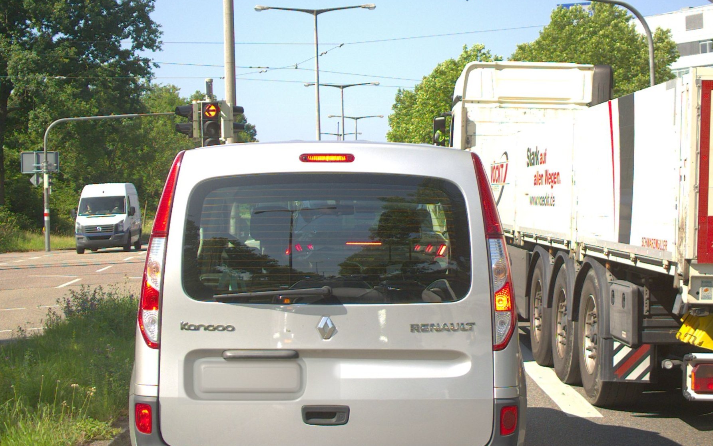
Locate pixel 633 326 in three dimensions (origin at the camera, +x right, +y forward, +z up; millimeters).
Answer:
(1816, 9003, -674)

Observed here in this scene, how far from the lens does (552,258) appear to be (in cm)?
1303

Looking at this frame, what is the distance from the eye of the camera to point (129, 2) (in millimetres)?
75558

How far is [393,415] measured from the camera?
5.69 m

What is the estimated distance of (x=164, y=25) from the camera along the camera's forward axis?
75320 mm

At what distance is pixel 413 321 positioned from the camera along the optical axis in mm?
5719

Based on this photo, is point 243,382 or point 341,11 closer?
point 243,382

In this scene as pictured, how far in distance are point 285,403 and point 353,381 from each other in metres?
0.35

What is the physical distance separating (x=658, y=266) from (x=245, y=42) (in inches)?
672

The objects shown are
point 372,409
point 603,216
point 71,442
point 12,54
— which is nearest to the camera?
point 372,409

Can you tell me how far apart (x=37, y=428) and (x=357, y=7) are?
5413cm

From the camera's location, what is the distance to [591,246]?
401 inches

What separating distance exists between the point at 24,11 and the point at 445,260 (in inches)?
2734

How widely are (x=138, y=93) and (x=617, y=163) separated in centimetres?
6883

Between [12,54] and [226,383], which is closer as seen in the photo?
[226,383]

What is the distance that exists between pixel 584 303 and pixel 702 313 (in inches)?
142

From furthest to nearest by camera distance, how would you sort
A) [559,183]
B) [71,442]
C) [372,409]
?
[559,183] → [71,442] → [372,409]

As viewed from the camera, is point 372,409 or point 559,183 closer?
point 372,409

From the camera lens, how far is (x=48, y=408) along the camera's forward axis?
8.70 meters

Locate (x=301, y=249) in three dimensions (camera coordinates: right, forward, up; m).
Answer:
(-0.31, 7.74, -0.15)

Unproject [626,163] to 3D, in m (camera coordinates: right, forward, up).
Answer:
(1.79, 9.08, 0.39)

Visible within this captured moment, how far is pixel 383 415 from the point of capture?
18.7 feet

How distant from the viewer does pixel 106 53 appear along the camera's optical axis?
244 feet
